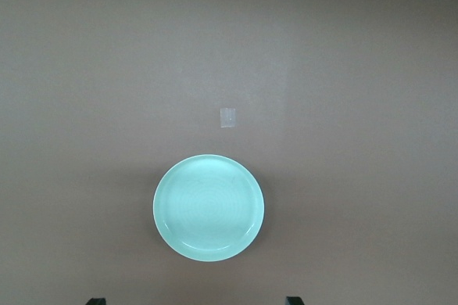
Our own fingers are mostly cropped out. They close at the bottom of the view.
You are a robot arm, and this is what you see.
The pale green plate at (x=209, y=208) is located 36 centimetres from the end effector's fingertips.
